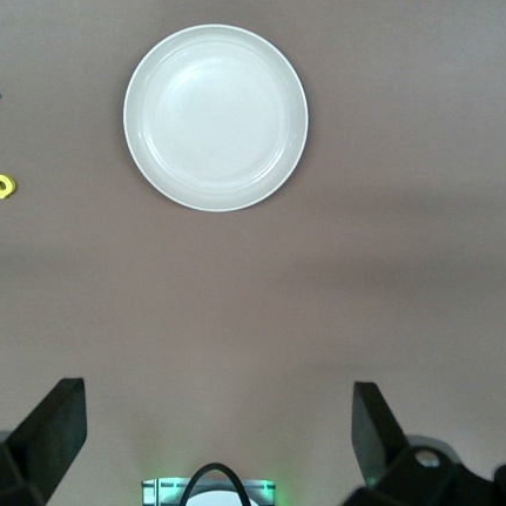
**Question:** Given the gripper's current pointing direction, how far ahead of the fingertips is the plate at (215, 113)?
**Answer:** 36.3 centimeters

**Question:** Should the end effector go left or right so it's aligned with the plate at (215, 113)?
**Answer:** left

